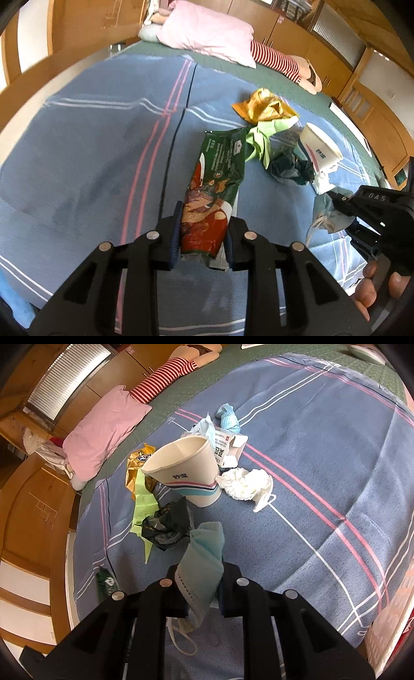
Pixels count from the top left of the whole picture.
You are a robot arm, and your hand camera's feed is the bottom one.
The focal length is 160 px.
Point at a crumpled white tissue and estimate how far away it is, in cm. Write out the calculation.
Pixel: (246, 485)
Edge pixels: (235, 500), (255, 469)
Apparent size = sqrt((255 - 235)**2 + (500 - 469)**2) = 37 px
Physical size ~ 4.0 cm
Distance from the camera = focal length * physical size / apparent size = 160 * 4.0 / 37 = 17.3 cm
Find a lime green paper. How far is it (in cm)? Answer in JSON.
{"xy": [142, 504], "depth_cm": 23.1}
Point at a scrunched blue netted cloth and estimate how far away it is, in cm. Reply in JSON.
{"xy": [229, 418], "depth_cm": 21.6}
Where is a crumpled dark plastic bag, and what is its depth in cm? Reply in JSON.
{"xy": [168, 525], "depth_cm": 17.0}
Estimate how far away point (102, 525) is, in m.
0.358
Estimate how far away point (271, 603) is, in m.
0.066
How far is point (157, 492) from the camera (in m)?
0.276
